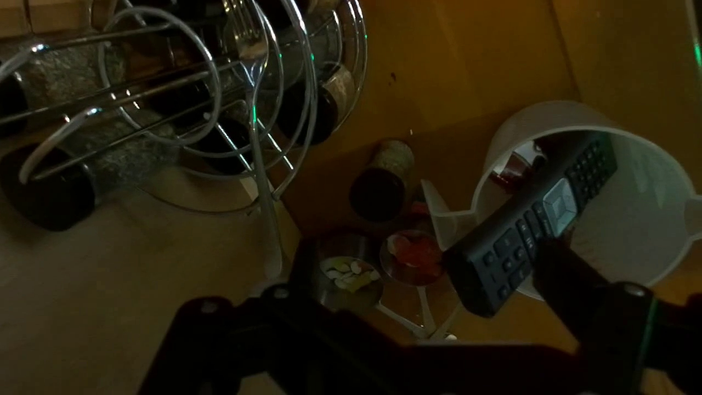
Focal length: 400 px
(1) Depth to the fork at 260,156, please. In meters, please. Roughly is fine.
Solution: 0.24
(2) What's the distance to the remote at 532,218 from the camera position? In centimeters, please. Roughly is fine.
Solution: 27
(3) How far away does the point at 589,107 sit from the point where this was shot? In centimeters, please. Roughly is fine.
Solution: 33
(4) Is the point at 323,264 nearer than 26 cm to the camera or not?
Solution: no
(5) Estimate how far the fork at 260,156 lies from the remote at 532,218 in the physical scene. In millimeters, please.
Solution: 181
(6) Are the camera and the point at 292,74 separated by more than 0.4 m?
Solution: no
